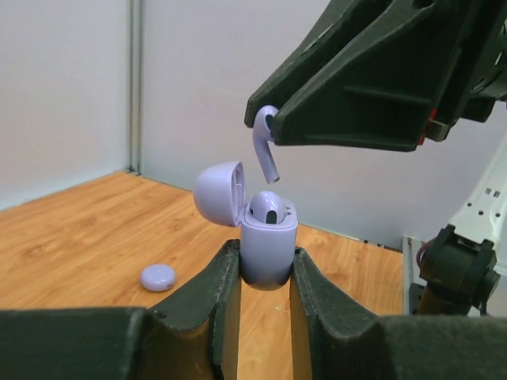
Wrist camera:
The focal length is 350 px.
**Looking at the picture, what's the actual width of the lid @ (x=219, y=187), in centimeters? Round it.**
2

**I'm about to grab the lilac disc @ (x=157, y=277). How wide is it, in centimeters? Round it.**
5

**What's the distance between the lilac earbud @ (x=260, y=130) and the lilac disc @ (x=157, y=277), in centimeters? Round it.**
41

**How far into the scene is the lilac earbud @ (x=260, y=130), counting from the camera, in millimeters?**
142

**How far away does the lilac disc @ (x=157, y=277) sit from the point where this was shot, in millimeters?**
495

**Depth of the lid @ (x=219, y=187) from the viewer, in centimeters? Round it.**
12

